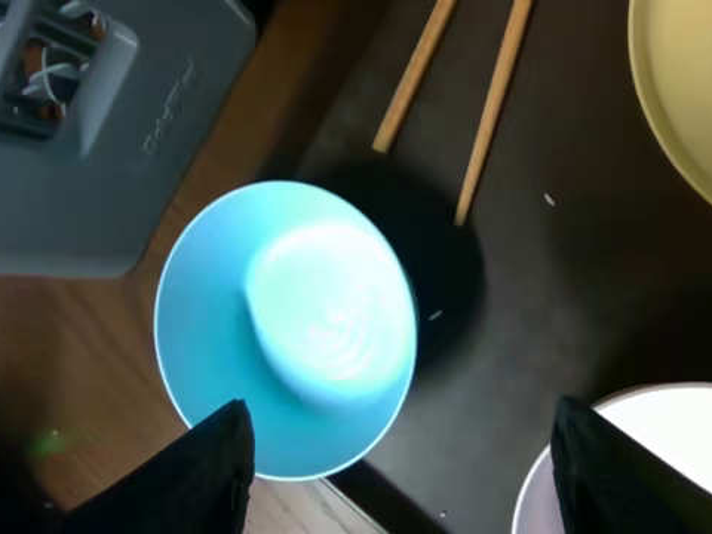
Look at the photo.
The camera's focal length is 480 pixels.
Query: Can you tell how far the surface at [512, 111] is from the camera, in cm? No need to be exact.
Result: 20 cm or so.
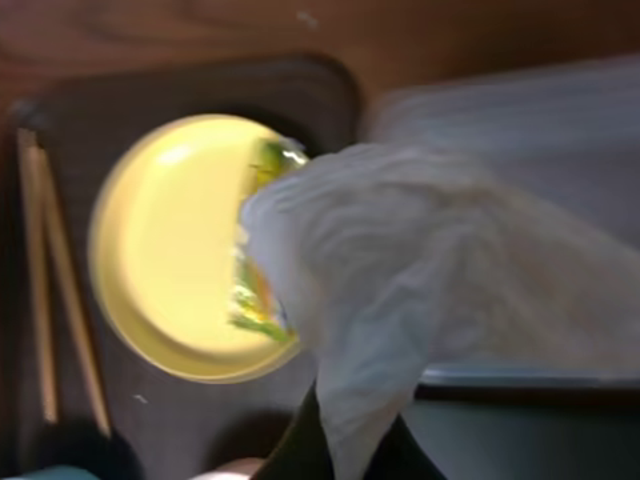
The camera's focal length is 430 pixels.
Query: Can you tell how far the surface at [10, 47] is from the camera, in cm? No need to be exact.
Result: 39 cm or so.
